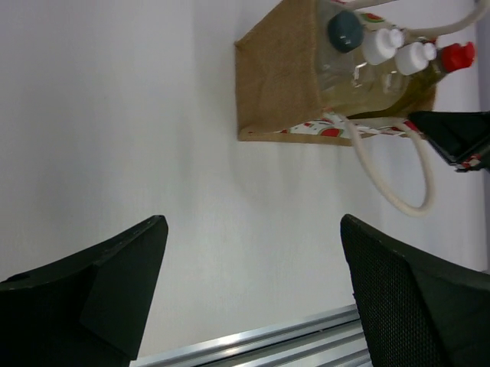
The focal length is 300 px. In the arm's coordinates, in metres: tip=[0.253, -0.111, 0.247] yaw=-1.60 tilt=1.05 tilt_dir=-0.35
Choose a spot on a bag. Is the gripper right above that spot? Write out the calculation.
Bag: at (279, 73)
Spot straight below the gripper: (158, 216)
Gap right in the picture ≈ 0.104 m
Gap up in the picture ≈ 0.157 m
Picture right, in the arm's axes = (cos(yaw), sin(yaw)) = (cos(-1.60), sin(-1.60)) = (-0.029, -1.000)
Picture up, in the arm's axes = (-sin(yaw), cos(yaw)) = (1.000, -0.029)
Move = gap right × picture right + gap up × picture up = 0.104 × (-0.029, -1.000) + 0.157 × (1.000, -0.029) = (0.154, -0.109) m
Goal = tip + move = (0.253, -0.111) + (0.154, -0.109) = (0.407, -0.220) m
Distance to move = √(0.154² + (-0.109)²) = 0.189 m
Lined up (within 0.02 m)? 0.189 ≥ 0.02, so no
